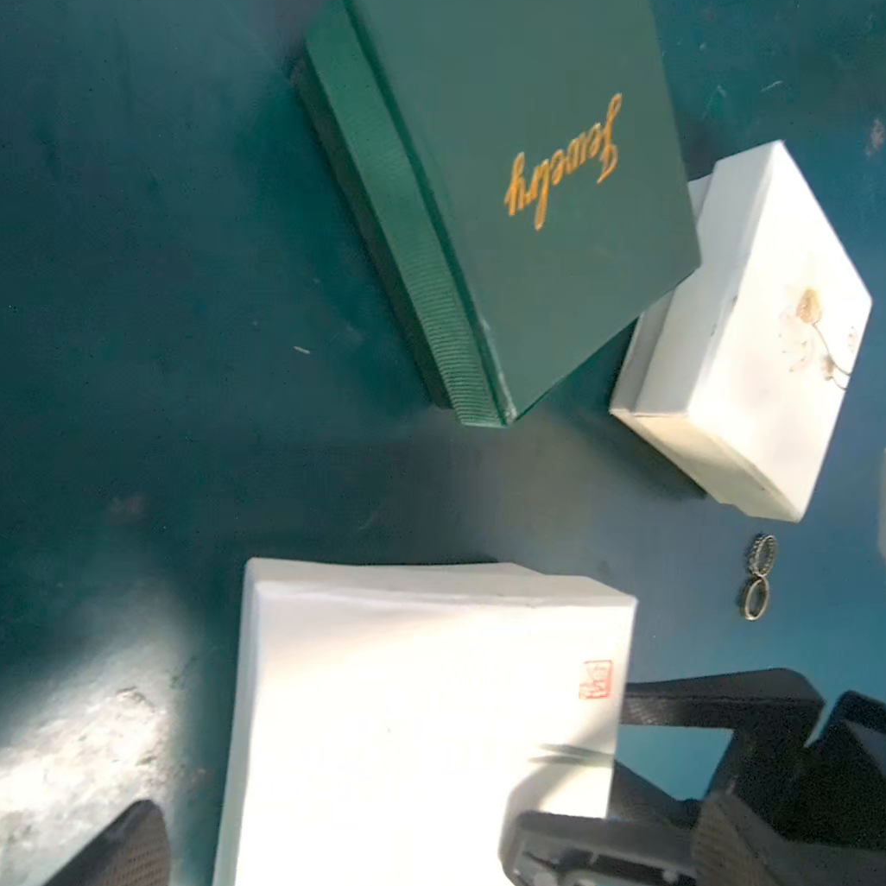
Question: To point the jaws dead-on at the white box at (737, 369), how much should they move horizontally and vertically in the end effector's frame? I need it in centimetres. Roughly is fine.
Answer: Move the gripper 9 cm right and 3 cm up.

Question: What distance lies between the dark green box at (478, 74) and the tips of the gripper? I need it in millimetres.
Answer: Roughly 126 mm.

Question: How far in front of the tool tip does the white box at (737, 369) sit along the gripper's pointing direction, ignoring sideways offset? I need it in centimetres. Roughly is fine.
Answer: Around 11 cm forward.

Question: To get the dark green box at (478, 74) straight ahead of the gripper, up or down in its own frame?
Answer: The gripper should go up.

